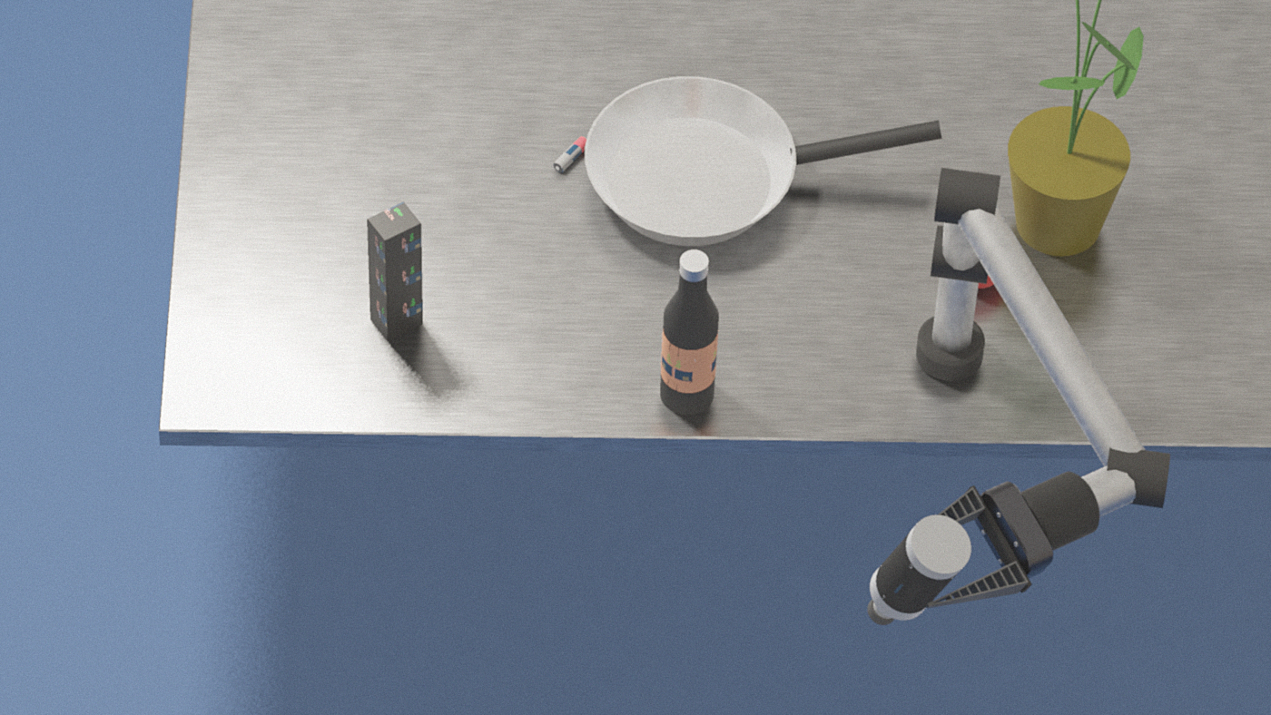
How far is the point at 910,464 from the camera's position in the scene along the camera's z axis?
19.820 feet

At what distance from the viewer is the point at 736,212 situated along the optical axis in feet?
17.394

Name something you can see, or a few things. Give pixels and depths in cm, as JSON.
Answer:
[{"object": "battery", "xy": [570, 154], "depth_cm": 533.6}, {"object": "pan", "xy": [706, 158], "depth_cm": 535.1}]

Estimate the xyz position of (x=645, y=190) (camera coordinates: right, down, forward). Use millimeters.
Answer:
(12, -190, 5318)

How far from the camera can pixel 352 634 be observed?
5.855 metres

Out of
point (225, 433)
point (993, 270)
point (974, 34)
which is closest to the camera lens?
point (993, 270)

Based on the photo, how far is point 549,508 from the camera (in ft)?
19.629

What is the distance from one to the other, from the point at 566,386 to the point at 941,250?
0.450 m

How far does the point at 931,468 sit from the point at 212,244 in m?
1.190

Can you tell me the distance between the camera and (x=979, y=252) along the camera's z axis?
4.784m

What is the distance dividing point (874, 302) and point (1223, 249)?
0.407 m

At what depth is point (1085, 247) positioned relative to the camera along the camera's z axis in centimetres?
527.8

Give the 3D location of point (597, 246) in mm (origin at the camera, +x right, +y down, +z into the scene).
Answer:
(-43, -125, 5271)

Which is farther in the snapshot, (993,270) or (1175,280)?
(1175,280)

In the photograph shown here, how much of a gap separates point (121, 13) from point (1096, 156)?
1793 mm

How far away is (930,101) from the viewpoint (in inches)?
213.31

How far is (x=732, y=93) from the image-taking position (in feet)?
17.610

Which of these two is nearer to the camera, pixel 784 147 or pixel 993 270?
pixel 993 270
